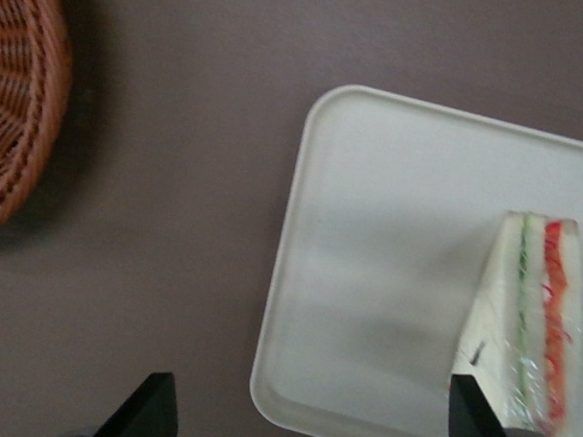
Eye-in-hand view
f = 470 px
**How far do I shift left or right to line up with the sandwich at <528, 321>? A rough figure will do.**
Right by 109 millimeters.

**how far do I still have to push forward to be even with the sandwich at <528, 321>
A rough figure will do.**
Approx. 88 millimeters.

